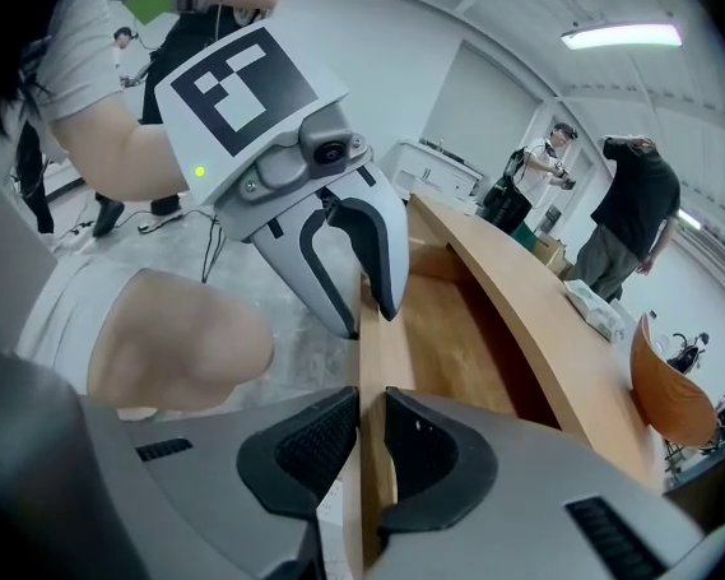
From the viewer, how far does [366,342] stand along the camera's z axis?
0.134 metres

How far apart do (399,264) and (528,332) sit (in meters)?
0.126

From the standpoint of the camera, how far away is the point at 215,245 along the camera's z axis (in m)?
0.794

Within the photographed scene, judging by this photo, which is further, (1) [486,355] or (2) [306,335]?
(2) [306,335]

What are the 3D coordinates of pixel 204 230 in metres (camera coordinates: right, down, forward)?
(-0.850, -0.324, 0.856)

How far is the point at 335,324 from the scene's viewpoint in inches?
5.11

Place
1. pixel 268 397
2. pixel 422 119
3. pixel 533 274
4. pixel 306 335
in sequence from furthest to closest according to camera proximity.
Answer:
1. pixel 422 119
2. pixel 306 335
3. pixel 268 397
4. pixel 533 274

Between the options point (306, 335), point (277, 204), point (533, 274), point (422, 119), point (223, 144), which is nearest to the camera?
point (223, 144)

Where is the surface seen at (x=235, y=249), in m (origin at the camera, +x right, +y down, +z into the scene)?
(-0.595, -0.192, 0.805)

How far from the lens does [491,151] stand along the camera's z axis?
2138 mm

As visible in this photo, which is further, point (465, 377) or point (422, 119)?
point (422, 119)

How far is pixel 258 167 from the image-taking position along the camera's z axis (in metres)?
0.089

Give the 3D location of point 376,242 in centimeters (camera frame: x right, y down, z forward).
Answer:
(1.0, -3.4, 13.5)

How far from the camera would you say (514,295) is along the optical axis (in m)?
0.178

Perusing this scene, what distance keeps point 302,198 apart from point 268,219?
0.080ft

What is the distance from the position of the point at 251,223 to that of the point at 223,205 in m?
0.021

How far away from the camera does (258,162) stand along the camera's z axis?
88 mm

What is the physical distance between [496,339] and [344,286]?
678 mm

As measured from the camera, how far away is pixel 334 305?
12.6 centimetres

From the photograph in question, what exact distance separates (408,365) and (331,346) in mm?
431

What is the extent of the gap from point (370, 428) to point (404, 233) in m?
0.127

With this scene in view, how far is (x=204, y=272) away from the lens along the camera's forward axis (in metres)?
0.663

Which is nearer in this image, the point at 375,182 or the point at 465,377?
the point at 375,182
